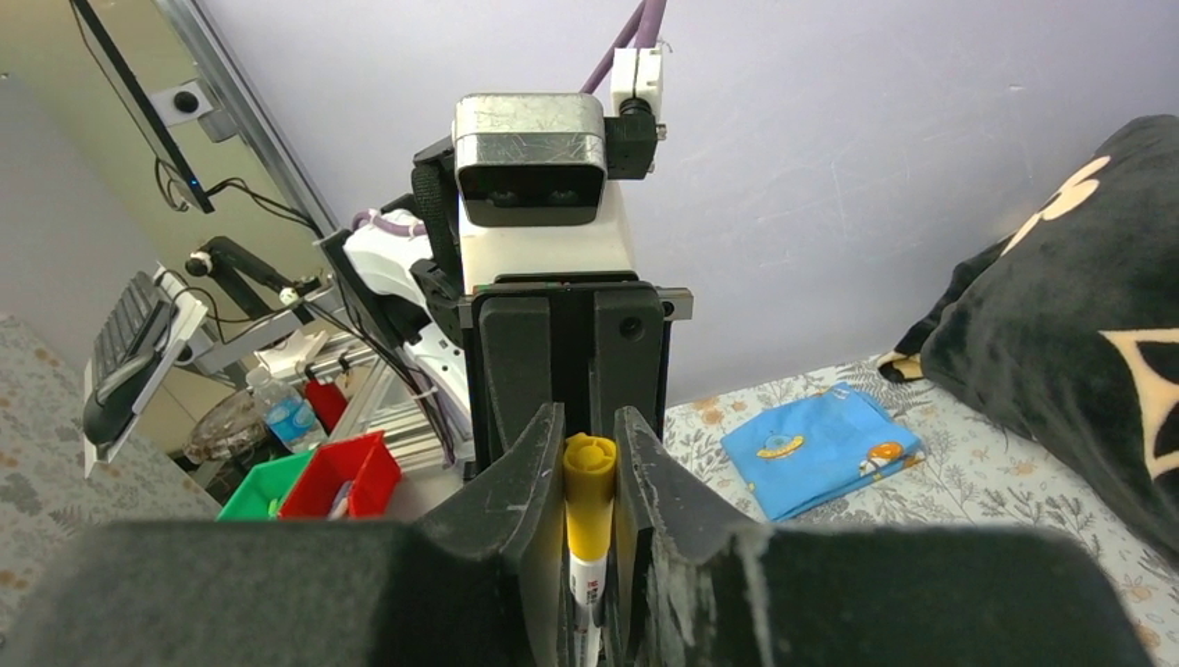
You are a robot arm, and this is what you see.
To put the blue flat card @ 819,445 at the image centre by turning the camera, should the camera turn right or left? right
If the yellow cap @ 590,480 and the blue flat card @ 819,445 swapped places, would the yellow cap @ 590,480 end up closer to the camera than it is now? no
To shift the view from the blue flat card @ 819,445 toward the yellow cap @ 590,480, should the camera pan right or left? left
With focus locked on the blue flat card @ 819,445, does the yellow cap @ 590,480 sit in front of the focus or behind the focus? in front of the focus
